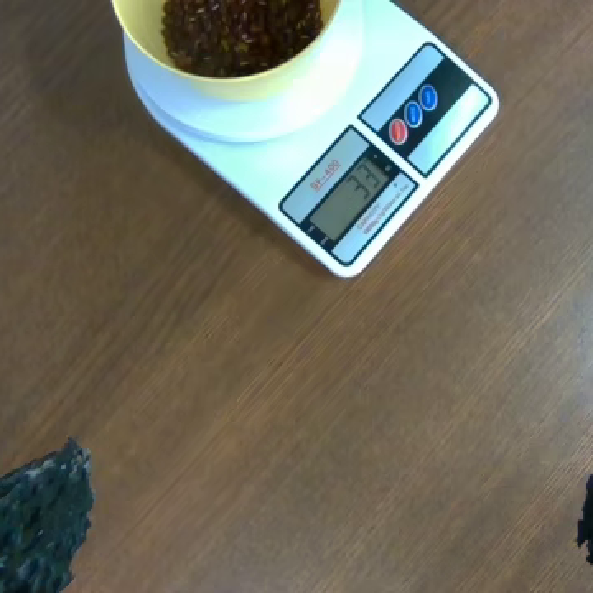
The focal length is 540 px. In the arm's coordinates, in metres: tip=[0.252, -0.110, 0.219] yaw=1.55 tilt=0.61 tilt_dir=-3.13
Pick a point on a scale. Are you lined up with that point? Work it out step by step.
Scale: at (336, 154)
Spot straight below the gripper: (350, 411)
Offset right in the picture ≈ -0.010 m
Offset up in the picture ≈ 0.152 m
Picture right, in the arm's axes = (cos(yaw), sin(yaw)) = (cos(1.55), sin(1.55)) = (0.021, 1.000)
Picture up, in the arm's axes = (-sin(yaw), cos(yaw)) = (-1.000, 0.021)
Move = offset right × picture right + offset up × picture up = -0.010 × (0.021, 1.000) + 0.152 × (-1.000, 0.021) = (-0.152, -0.007) m
Goal = tip + move = (0.252, -0.110) + (-0.152, -0.007) = (0.100, -0.117) m
Distance to move = √((-0.152)² + (-0.007)²) = 0.152 m
Lined up (within 0.02 m)? 0.152 ≥ 0.02, so no
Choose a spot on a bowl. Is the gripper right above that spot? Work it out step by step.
Bowl: at (259, 84)
Spot straight below the gripper: (350, 411)
Offset right in the picture ≈ -0.049 m
Offset up in the picture ≈ 0.168 m
Picture right, in the arm's axes = (cos(yaw), sin(yaw)) = (cos(1.55), sin(1.55)) = (0.021, 1.000)
Picture up, in the arm's axes = (-sin(yaw), cos(yaw)) = (-1.000, 0.021)
Move = offset right × picture right + offset up × picture up = -0.049 × (0.021, 1.000) + 0.168 × (-1.000, 0.021) = (-0.169, -0.045) m
Goal = tip + move = (0.252, -0.110) + (-0.169, -0.045) = (0.083, -0.155) m
Distance to move = √((-0.169)² + (-0.045)²) = 0.175 m
Lined up (within 0.02 m)? 0.175 ≥ 0.02, so no
